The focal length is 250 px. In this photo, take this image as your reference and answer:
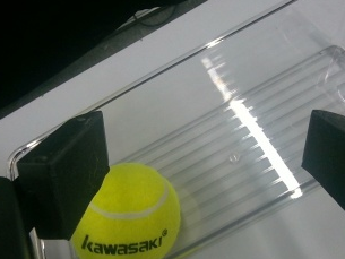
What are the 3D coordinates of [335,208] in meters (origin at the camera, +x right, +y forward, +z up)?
(0.111, 0.159, -0.054)

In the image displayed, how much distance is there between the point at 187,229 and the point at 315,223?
0.089m

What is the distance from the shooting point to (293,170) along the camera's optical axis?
0.174m

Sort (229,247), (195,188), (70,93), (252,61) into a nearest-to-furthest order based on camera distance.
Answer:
1. (229,247)
2. (195,188)
3. (252,61)
4. (70,93)

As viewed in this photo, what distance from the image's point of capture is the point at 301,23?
0.227m

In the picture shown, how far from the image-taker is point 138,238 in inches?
5.28

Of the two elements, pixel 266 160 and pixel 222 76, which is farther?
pixel 222 76

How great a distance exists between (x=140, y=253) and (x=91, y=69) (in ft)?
0.697

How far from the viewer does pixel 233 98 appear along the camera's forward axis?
0.701ft

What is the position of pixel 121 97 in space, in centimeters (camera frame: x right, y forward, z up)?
(-5.0, 25.1, 3.2)

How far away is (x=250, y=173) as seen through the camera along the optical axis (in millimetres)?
182

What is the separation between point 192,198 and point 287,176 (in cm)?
7.2

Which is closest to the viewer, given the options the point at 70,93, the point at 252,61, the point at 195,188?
the point at 195,188

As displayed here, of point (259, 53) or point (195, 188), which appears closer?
point (195, 188)

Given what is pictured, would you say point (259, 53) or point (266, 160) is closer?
point (266, 160)

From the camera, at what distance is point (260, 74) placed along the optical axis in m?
0.216

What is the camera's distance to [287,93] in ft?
0.659

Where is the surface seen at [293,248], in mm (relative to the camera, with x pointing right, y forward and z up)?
(81, 158, -79)

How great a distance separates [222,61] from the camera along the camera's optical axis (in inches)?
9.22

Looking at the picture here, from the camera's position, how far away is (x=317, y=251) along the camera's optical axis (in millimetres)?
153

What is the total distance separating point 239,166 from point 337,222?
0.242ft

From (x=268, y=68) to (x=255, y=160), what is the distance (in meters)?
0.088

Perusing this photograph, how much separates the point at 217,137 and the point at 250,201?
5.7cm
